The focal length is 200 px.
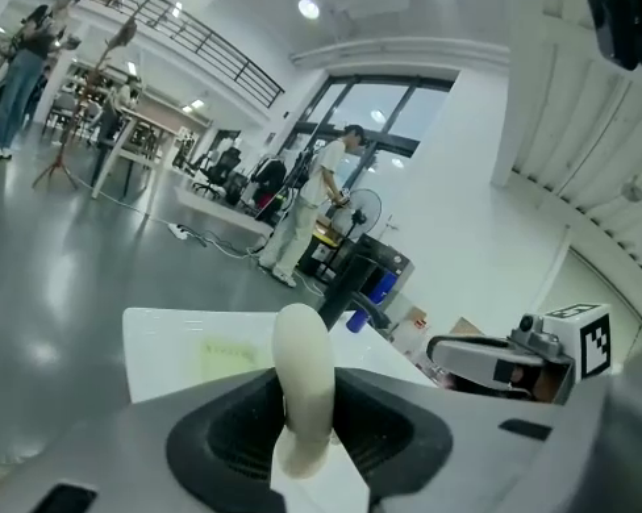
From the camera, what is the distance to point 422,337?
182.3 centimetres

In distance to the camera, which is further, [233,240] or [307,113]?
[307,113]

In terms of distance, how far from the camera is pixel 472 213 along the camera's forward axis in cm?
224.6

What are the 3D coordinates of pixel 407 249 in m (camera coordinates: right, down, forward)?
(1.175, -0.108, 2.628)

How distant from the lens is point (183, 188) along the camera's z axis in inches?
123.87

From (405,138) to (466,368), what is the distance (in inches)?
156.37

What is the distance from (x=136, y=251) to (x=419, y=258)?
2894mm

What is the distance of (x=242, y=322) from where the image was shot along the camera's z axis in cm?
29.0

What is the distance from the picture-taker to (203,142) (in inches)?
246.14

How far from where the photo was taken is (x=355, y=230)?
9.738 ft

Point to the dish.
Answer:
[228,354]

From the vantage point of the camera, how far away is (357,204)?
3.083 m

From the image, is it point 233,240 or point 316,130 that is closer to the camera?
point 233,240

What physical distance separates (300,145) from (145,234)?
447.3cm

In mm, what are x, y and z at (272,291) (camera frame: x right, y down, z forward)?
(-401, 291, 1610)

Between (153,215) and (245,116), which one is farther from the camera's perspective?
(245,116)

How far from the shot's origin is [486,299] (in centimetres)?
199.9

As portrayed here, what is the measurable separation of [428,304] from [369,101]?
4.313 metres
